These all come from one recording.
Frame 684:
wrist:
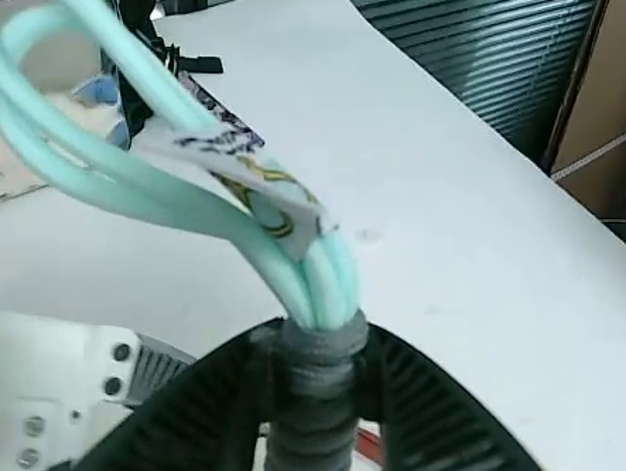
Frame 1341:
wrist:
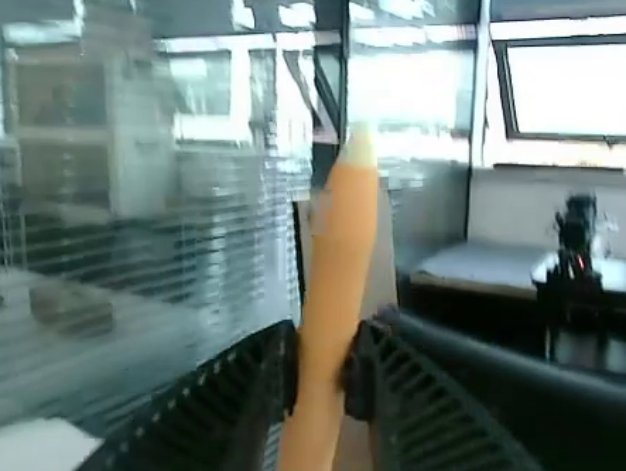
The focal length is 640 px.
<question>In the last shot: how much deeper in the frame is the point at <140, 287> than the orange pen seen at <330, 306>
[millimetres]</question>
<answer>~806 mm</answer>
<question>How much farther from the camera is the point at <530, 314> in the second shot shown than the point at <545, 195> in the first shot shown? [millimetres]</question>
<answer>871 mm</answer>
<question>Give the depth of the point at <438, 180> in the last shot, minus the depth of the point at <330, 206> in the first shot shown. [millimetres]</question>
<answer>1175 mm</answer>
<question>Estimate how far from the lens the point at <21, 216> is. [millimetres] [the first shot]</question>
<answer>~509 mm</answer>
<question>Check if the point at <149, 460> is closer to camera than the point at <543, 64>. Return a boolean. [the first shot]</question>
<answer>True</answer>
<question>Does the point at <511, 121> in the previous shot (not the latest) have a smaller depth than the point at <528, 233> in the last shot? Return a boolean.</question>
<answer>True</answer>
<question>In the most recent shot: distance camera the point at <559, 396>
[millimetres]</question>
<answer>~522 mm</answer>
